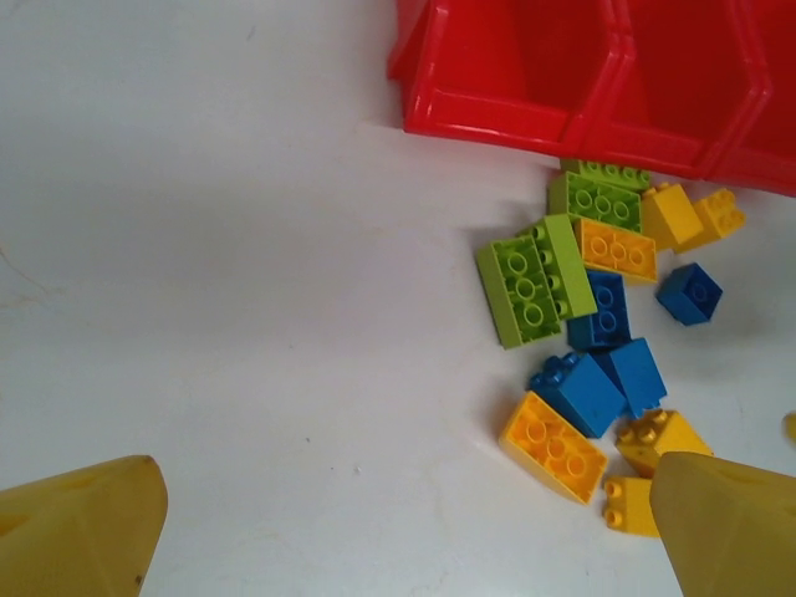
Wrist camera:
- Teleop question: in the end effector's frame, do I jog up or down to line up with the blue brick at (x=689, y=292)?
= down
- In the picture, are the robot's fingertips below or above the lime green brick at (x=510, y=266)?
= below
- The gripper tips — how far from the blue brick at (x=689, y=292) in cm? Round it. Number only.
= 32
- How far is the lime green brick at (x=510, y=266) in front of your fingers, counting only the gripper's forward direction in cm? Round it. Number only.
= 20
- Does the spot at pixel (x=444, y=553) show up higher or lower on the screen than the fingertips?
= lower
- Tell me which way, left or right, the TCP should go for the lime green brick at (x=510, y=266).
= right
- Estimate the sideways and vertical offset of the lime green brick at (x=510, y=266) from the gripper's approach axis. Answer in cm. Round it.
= 6 to the right, 4 down
